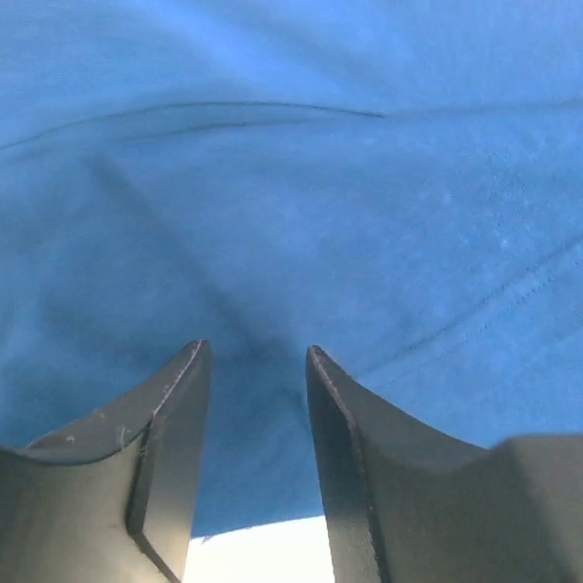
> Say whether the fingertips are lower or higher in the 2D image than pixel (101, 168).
lower
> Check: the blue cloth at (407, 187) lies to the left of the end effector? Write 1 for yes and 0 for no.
0
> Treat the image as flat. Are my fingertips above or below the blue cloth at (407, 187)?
below
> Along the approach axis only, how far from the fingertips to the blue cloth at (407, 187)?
55 mm
